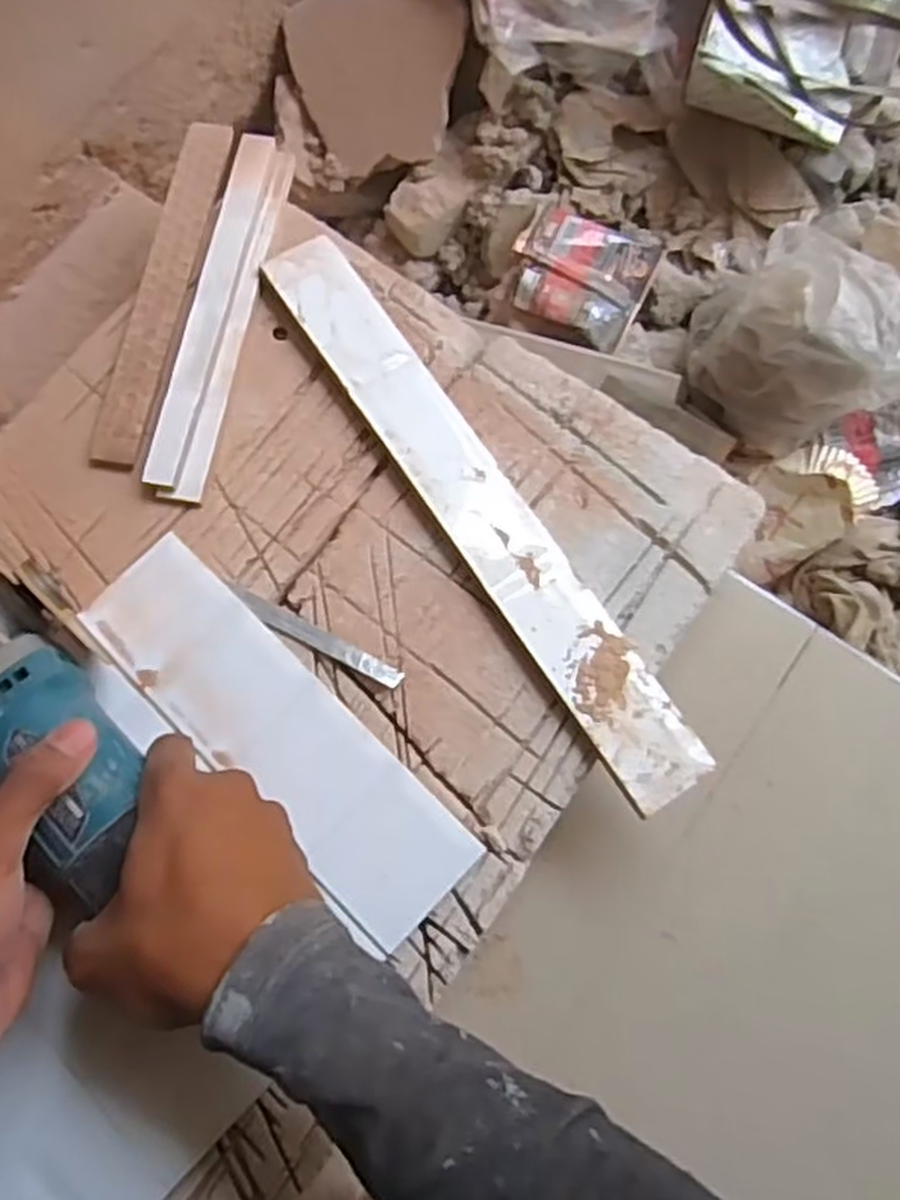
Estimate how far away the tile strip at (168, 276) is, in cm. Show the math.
Endpoints: (215, 125), (108, 467)
Physical size ≈ 22.9 cm
Apparent size = √((215 − 108)² + (467 − 125)²) = 358 px
Focal length ≈ 880 px
Distance from the camera = focal length × physical size / apparent size = 880 × 22.9 / 358 = 56.3 cm
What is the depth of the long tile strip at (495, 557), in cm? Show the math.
Endpoints: (298, 245), (681, 796)
Physical size ≈ 38.9 cm
Apparent size = √((681 − 298)² + (796 − 245)²) = 671 px
Distance from the camera = focal length × physical size / apparent size = 880 × 38.9 / 671 = 51.0 cm
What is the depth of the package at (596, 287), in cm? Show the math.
Endpoints: (512, 250), (644, 301)
Physical size ≈ 11.1 cm
Apparent size = √((644 − 512)² + (301 − 250)²) = 142 px
Distance from the camera = focal length × physical size / apparent size = 880 × 11.1 / 142 = 68.8 cm
